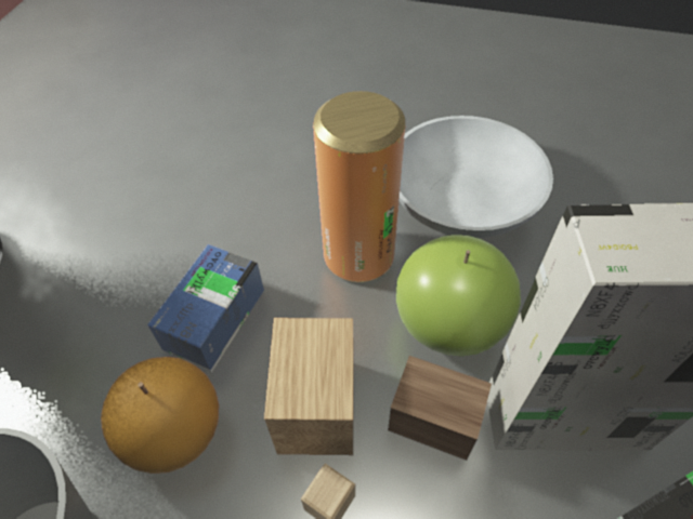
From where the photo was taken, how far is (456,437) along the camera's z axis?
1.041 ft

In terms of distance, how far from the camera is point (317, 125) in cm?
32.2

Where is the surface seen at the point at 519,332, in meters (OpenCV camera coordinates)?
(0.087, 0.037, 0.289)

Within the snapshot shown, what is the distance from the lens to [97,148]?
20.06 inches

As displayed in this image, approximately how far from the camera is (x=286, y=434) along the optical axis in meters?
0.313

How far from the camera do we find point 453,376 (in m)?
0.330

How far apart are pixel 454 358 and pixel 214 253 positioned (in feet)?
0.583

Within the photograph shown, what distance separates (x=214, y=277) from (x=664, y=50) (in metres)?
0.507

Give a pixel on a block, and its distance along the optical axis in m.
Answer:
(311, 386), 0.305 m

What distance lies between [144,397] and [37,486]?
0.082m

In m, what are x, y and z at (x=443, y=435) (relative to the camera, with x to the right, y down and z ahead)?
(0.055, 0.100, 0.322)

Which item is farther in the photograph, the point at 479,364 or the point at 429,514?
the point at 479,364

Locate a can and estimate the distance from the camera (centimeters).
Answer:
(358, 182), 32.9 centimeters

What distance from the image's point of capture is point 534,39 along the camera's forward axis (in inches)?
23.50

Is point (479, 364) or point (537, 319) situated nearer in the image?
point (537, 319)

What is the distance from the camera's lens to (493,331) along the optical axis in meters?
0.337

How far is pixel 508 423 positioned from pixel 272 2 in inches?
21.49

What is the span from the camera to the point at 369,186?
0.333 metres

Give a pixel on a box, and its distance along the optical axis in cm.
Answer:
[208,307], 36.3 cm

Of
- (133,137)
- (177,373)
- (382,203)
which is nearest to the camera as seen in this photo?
(177,373)
